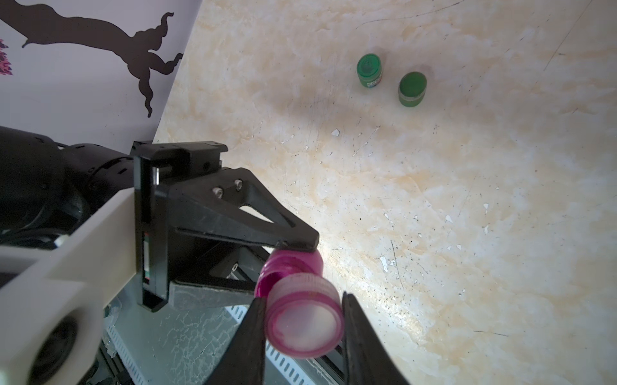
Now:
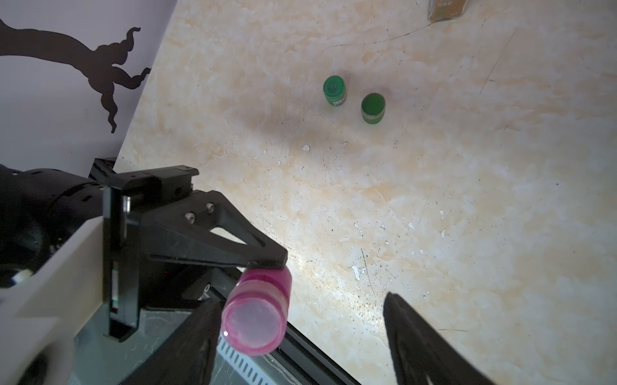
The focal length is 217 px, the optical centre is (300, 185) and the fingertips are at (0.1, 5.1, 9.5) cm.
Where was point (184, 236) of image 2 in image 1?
[212, 210]
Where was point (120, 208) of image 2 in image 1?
[150, 180]
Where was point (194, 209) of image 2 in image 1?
[222, 184]
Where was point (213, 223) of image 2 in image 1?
[241, 200]
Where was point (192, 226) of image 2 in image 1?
[220, 201]
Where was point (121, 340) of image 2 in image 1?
[153, 310]
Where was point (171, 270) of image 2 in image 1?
[200, 247]
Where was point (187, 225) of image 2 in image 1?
[215, 200]
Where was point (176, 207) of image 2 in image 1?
[204, 181]
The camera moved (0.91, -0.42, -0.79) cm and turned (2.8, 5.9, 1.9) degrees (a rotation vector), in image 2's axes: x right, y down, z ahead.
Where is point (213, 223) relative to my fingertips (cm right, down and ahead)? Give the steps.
In image 1: (241, 200)
Lens distortion: small
Corrected for the turn = (241, 200) rotated by (-2.8, -5.9, -1.9) degrees = (217, 214)
Shift in y = 214 - 223 = -9 px, too small to triangulate
Estimated depth: about 15.7 cm
Right of the camera: about -6.4 cm
Down from the camera: about 2.6 cm
From the fingertips = (right, down, depth) - fingertips = (-6.4, 2.6, 15.7) - (0.1, 5.1, 9.5) = (-6.5, -2.5, 6.2) cm
Would the fingertips close on that exact spot? no
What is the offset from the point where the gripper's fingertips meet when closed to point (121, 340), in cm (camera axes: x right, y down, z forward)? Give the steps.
In image 1: (153, 310)
Lens distortion: small
Corrected for the turn = (153, 310) rotated by (-2.8, -5.9, -1.9) degrees = (117, 341)
Shift in x = 117 - 121 = -4 px, too small to triangulate
Estimated depth: about 13.5 cm
Right of the camera: about -11.2 cm
Down from the camera: about 9.1 cm
From the fingertips = (right, down, depth) - fingertips = (-11.2, 9.1, 13.5) - (0.1, 5.1, 9.5) = (-11.3, 4.0, 4.0) cm
Would the fingertips close on that exact spot? no
